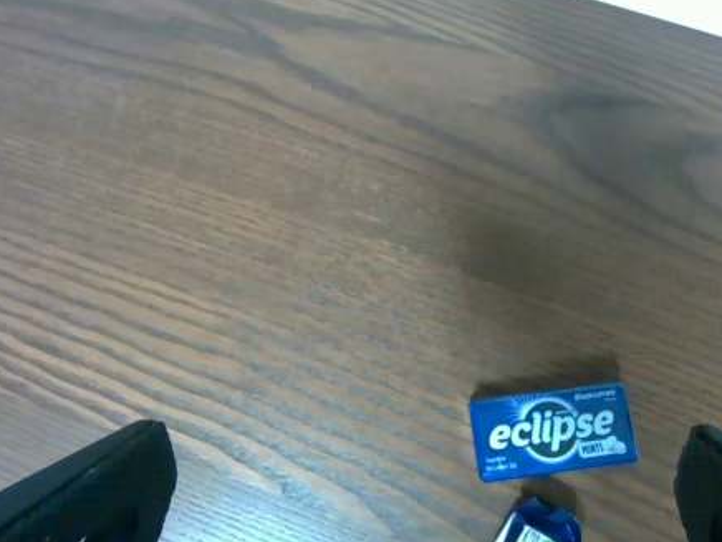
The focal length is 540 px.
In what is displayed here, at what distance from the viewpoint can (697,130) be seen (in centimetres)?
31.0

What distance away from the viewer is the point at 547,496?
26.5 cm

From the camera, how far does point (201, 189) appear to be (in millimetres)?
327

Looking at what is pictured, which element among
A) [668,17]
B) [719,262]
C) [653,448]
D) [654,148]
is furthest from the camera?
[668,17]

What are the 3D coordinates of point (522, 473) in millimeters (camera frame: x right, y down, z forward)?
(77, 96, 250)

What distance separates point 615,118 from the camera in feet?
1.038

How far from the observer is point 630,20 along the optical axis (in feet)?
1.099

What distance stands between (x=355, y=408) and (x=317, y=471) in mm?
36

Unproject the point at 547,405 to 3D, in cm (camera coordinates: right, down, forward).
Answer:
(9.1, 6.6, 25.5)

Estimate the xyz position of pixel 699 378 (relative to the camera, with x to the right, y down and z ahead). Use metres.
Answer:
(0.183, 0.059, 0.272)

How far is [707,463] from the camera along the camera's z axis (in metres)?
0.081

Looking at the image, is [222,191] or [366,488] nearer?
[366,488]

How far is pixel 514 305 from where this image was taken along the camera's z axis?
0.292 metres

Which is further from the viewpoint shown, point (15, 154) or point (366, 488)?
point (15, 154)

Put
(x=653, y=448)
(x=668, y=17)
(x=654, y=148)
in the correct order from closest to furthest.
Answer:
(x=653, y=448)
(x=654, y=148)
(x=668, y=17)

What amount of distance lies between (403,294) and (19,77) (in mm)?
280

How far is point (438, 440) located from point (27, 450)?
0.211m

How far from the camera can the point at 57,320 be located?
31.3 centimetres

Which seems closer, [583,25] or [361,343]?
[361,343]

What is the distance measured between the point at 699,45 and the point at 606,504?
0.291 m

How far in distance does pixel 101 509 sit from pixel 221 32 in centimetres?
33.6

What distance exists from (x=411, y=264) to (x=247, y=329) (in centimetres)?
9.7

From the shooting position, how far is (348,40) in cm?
34.7
